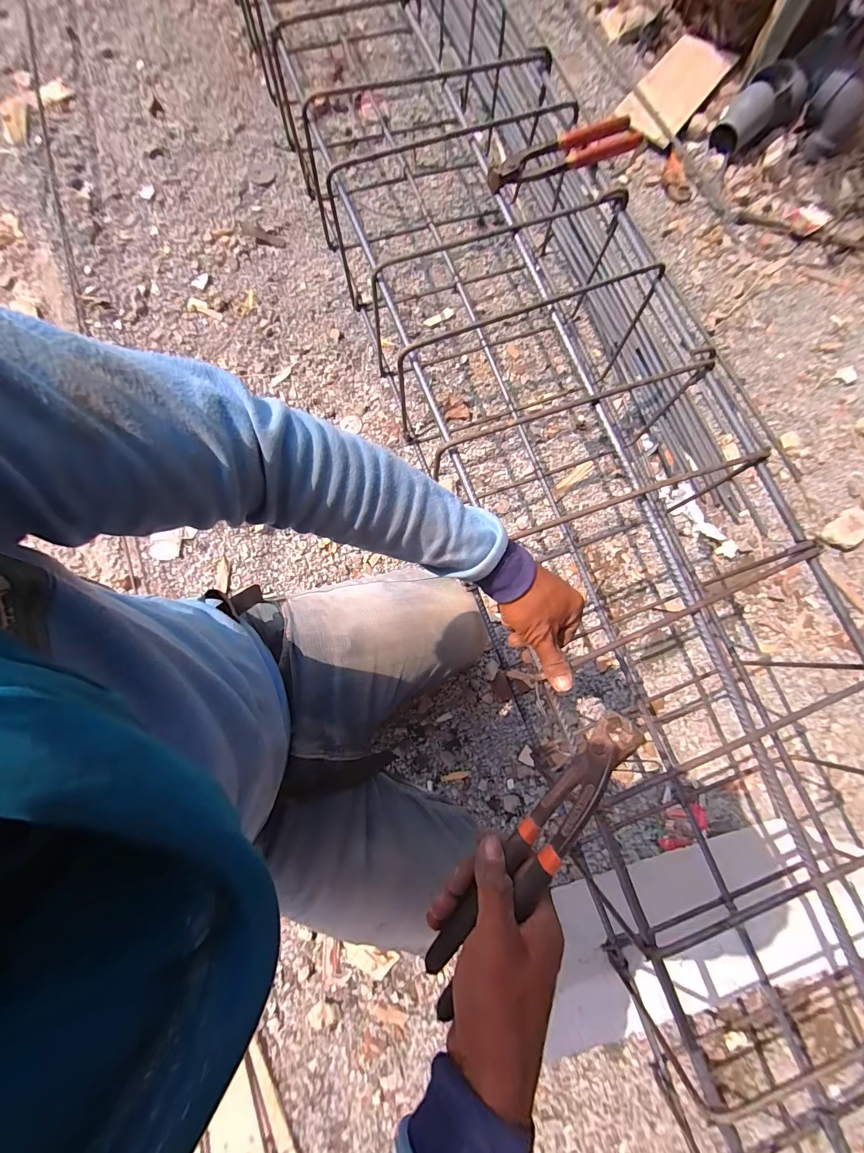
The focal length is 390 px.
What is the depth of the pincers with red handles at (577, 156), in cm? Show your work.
Edges: (486, 182), (640, 133)
Real size ≈ 21.1 cm
Apparent size = √((640 − 486)² + (182 − 133)²) = 162 px
Distance = focal length × real size ÷ apparent size = 390 × 21.1 ÷ 162 = 50.8 cm
